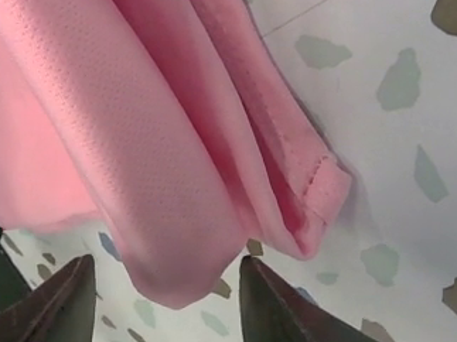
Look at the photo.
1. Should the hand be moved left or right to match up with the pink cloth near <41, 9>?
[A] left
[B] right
A
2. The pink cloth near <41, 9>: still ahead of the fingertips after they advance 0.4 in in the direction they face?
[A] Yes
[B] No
A
